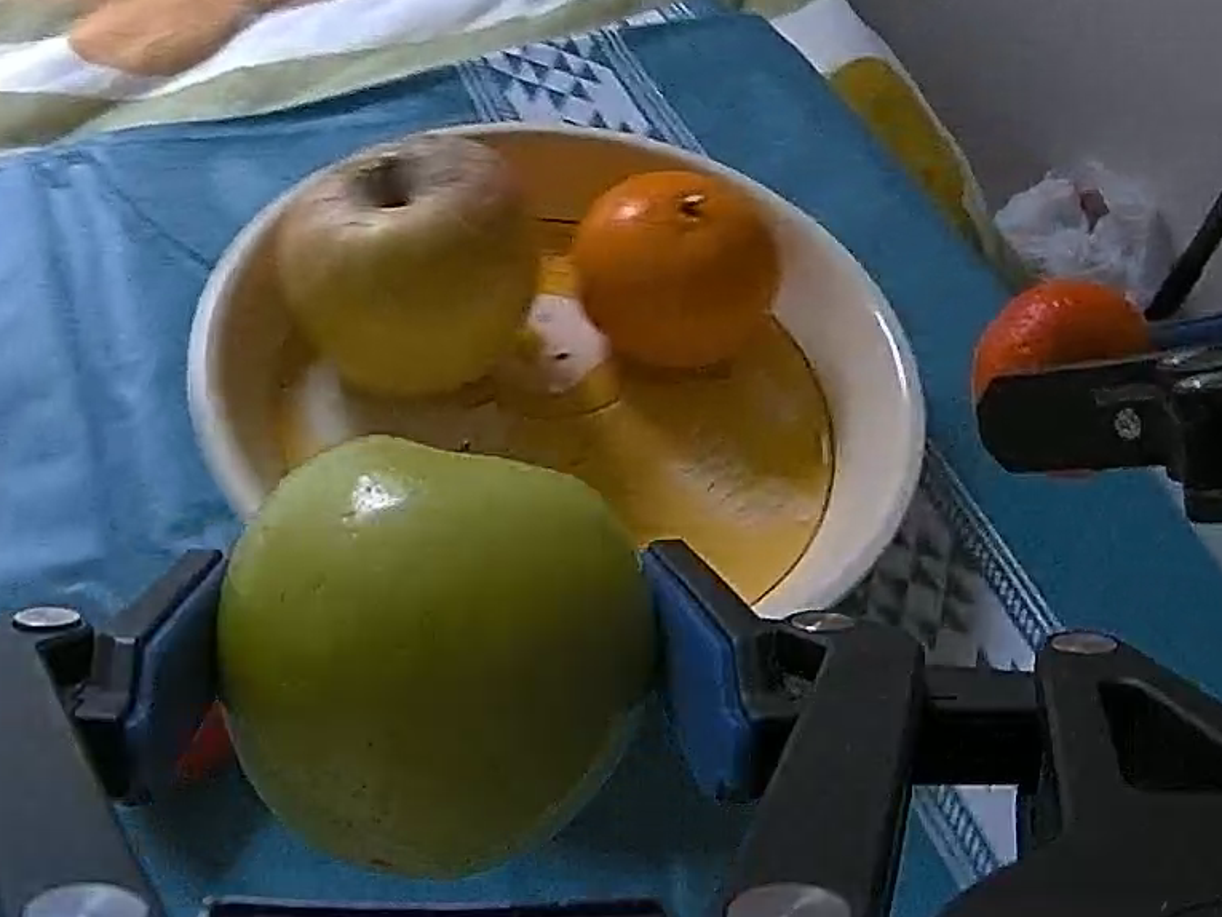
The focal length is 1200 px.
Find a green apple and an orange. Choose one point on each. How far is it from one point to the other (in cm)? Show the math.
Green apple: at (436, 627), depth ≈ 11.4 cm
Orange: at (676, 258), depth ≈ 33.0 cm
Difference across the image ≈ 8.0 cm
Depth difference = 33.0 - 11.4 = 21.6 cm
Distance = √(difference across the image² + depth difference²) = √(8.0² + 21.6²) = 23.0 cm
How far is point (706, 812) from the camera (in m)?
0.263
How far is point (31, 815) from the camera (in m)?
0.073
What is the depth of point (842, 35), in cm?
79.6
